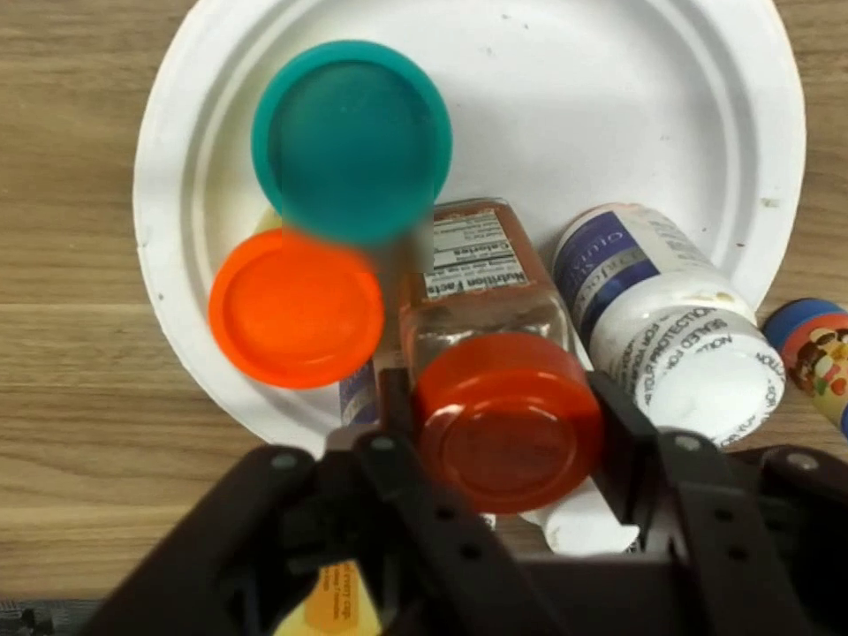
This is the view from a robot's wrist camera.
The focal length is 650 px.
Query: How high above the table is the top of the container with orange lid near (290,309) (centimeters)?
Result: 5.6 cm
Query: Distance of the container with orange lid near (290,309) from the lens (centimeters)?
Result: 18.8 cm
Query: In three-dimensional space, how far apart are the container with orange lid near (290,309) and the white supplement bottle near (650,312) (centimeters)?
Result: 10.0 cm
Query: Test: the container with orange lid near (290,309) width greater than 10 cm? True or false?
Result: False
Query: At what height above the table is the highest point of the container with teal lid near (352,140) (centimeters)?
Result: 5.6 cm
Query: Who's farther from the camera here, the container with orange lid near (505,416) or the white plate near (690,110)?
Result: The white plate
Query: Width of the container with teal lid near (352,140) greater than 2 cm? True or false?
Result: True
